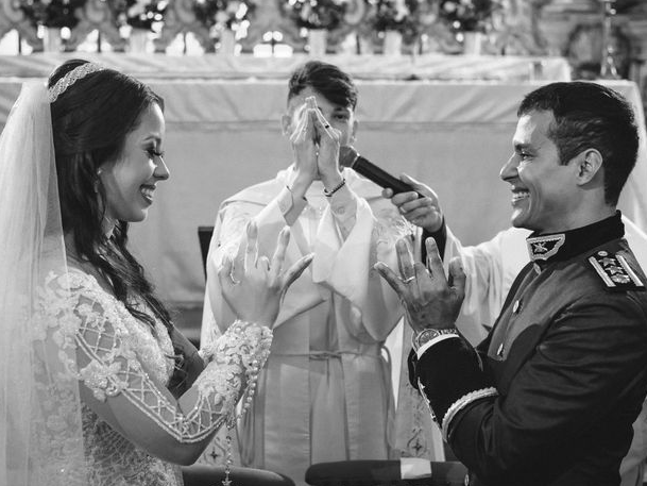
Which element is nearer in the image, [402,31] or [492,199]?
[492,199]

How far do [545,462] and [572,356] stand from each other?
0.24 metres

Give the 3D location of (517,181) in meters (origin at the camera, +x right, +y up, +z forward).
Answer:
(0.48, 0.15, 2.75)

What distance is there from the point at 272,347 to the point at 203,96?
2229 mm

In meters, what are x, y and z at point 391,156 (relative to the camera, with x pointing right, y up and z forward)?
(0.36, 0.46, 5.94)

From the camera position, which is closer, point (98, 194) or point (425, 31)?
point (98, 194)

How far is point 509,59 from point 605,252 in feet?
17.4

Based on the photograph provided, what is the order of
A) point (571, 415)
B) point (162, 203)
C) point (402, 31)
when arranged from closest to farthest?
point (571, 415)
point (162, 203)
point (402, 31)

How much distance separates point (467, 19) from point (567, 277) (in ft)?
18.0

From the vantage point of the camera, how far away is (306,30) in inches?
308

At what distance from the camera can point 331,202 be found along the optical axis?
3.96 meters

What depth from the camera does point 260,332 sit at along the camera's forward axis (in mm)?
2713

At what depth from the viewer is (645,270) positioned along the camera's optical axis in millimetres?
3886

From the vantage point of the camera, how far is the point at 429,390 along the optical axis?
256 centimetres

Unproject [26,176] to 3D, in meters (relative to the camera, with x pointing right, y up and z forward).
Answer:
(-0.70, 0.16, 2.63)

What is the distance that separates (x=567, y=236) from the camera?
8.44 ft

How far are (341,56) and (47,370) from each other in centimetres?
517

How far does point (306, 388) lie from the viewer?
407 centimetres

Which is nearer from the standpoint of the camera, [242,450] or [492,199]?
[242,450]

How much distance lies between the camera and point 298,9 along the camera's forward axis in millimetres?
7732

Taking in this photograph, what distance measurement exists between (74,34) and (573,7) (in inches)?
143

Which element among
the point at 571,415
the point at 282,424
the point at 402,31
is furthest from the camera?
the point at 402,31

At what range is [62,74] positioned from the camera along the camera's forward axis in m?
2.73
